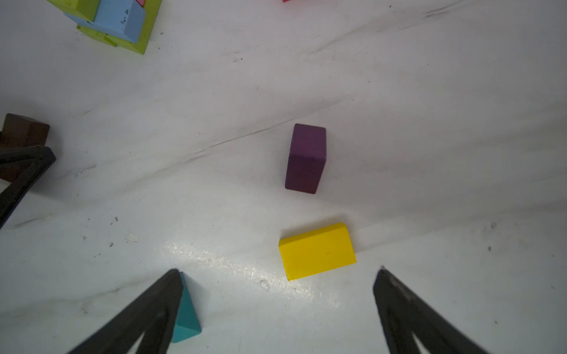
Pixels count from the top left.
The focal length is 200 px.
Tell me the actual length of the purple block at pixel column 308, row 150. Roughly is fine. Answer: 56 mm.
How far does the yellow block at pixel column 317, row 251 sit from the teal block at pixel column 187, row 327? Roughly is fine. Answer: 131 mm or so.
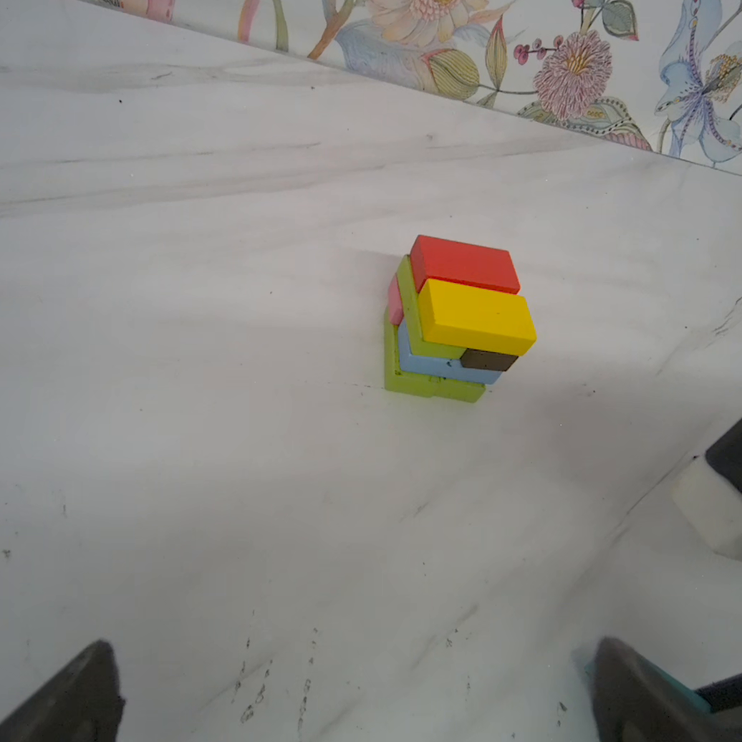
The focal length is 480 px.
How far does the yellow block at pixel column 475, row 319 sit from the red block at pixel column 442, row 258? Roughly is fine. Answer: 41 mm or so.
